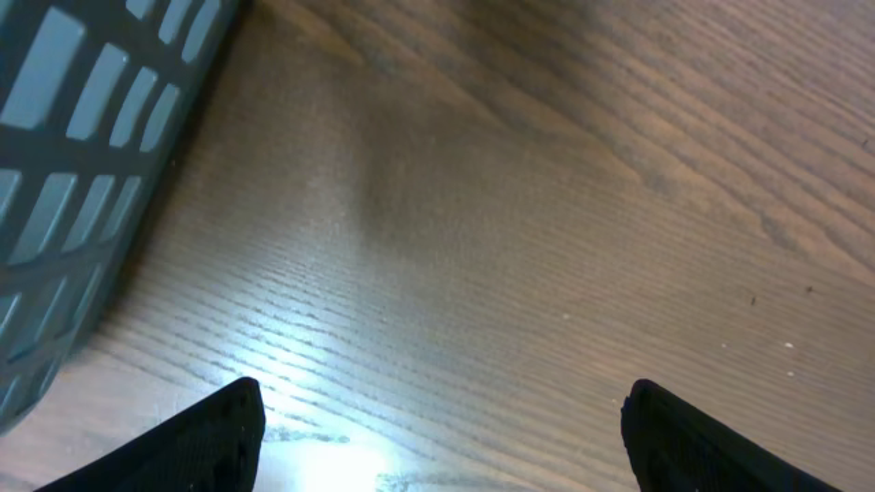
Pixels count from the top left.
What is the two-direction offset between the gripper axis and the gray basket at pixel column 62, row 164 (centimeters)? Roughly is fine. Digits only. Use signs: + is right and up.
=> (-10, 4)
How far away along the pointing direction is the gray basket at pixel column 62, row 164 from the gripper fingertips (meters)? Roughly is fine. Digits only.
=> 0.04
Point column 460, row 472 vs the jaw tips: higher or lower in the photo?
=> lower
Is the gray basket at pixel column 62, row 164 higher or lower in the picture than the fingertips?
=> higher
